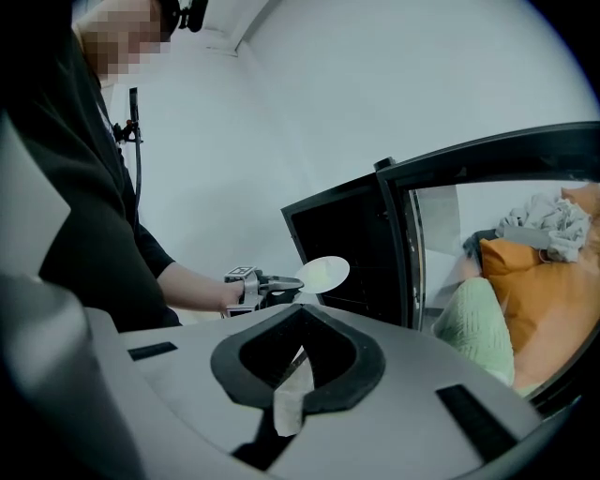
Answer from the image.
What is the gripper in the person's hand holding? A pale round plate
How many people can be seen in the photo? There is one person.
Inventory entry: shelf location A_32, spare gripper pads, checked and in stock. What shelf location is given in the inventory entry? A_32
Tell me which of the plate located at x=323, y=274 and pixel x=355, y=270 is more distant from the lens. Pixel x=355, y=270.
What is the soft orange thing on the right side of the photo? An orange pillow
